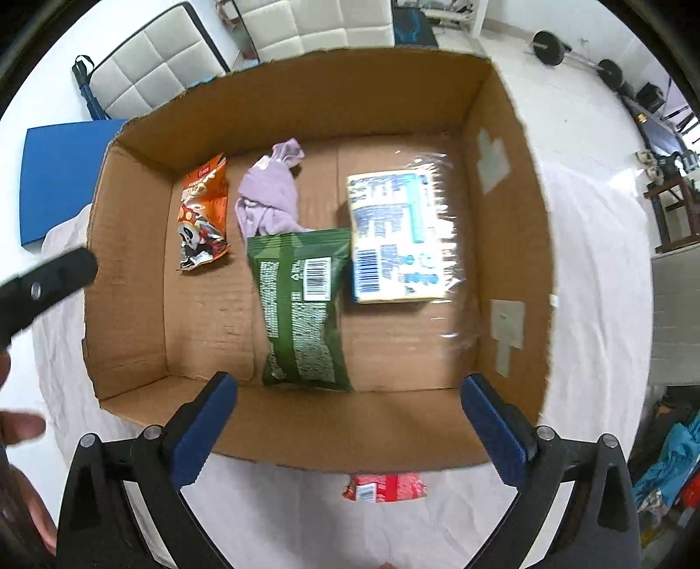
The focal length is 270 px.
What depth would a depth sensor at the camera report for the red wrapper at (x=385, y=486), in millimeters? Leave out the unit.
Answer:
171
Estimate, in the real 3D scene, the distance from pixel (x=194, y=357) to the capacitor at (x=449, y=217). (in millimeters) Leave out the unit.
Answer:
Not visible
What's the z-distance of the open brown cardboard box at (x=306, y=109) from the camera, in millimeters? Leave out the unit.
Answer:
162
